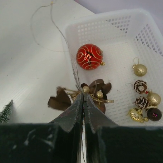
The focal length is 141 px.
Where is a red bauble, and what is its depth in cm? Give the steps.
Pixel: (89, 57)
Edge pixels: (89, 43), (89, 70)
Size in the image = 70 − 43 = 27 px
Real size ≈ 7.5 cm
Depth = focal length × real size ÷ size in the image = 141 × 7.5 ÷ 27 = 39.2 cm
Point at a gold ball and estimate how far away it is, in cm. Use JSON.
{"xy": [140, 70], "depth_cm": 41.8}
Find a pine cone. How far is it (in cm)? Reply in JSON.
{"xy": [140, 86], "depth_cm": 39.3}
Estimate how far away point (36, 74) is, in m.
0.443
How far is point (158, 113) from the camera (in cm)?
37.3
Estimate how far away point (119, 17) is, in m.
0.411
